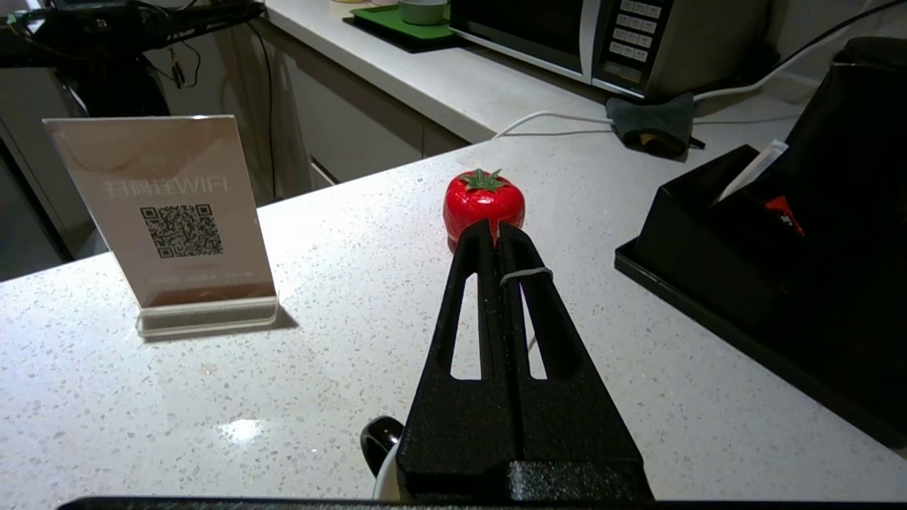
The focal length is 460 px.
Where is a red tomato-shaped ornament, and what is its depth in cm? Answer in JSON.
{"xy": [484, 206], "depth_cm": 40.1}
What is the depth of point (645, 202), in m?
0.529
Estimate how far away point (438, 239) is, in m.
0.454
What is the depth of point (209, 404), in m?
0.303
